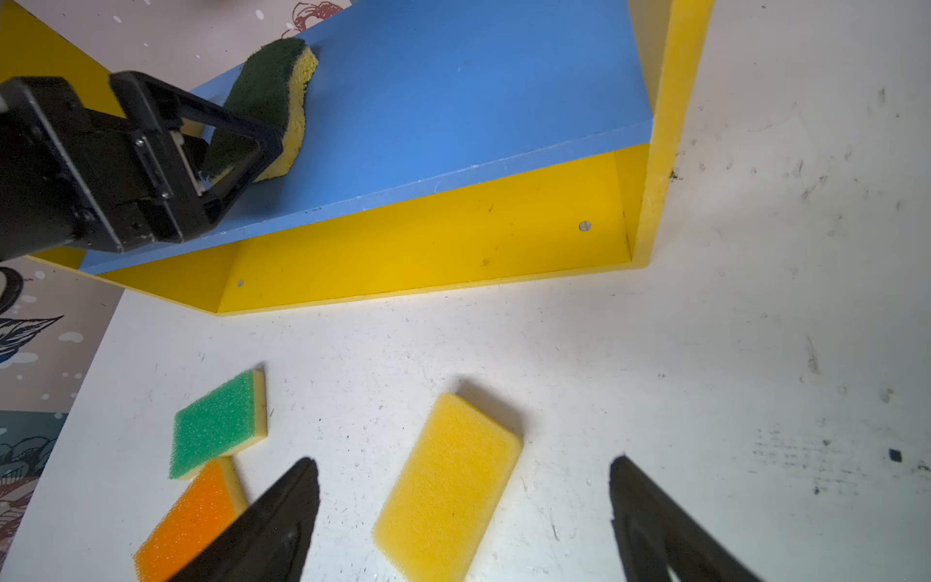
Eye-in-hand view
If the camera pans left, will the green sponge @ x=221, y=425 drift toward the middle of the frame? -> yes
If the true camera distance of the green sponge @ x=221, y=425 were mistakenly recorded as the distance of the green-topped yellow foam sponge @ x=269, y=88, would the recorded value for the green-topped yellow foam sponge @ x=269, y=88 be too high or too low? -> too high
If a sensor reports each object's distance from the lens in meters, which reading would be higher, the green-topped yellow foam sponge @ x=269, y=88 or the green sponge @ x=221, y=425? -> the green sponge
